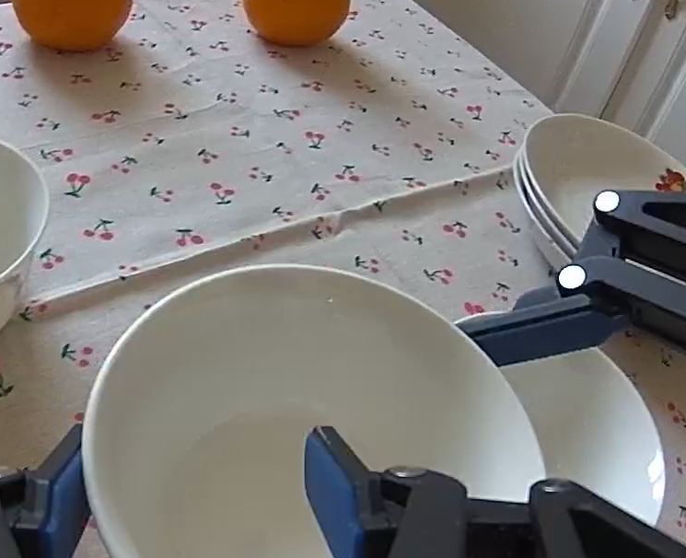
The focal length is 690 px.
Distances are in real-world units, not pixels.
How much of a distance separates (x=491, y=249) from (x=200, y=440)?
0.864 feet

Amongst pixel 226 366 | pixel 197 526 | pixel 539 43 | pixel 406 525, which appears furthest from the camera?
pixel 539 43

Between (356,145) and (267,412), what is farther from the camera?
(356,145)

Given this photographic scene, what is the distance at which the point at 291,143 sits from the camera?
412 mm

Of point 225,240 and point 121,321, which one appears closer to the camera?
point 121,321

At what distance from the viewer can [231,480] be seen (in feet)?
0.559

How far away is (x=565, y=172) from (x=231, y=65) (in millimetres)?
241

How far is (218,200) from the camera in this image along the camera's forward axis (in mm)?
357

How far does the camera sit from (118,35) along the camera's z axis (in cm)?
44.9

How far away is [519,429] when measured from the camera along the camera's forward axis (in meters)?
0.173

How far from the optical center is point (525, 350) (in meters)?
0.188

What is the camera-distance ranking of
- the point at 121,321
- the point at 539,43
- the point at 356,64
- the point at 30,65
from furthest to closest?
the point at 539,43
the point at 356,64
the point at 30,65
the point at 121,321

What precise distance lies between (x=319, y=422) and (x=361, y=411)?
0.012m

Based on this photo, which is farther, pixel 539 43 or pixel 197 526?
pixel 539 43

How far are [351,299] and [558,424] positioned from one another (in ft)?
0.549

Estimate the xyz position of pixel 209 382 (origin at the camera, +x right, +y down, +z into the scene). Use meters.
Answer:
(-0.034, 0.027, 0.174)

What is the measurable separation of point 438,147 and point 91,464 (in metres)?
0.376

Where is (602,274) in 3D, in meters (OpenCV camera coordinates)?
(0.071, -0.001, 0.178)

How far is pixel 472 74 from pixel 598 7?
1.798 ft

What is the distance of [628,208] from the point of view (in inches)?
7.35

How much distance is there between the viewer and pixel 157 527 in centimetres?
14.7

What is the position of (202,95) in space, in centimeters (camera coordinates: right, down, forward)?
(-8.8, -11.8, 42.2)

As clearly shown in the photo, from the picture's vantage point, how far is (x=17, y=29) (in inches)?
16.65
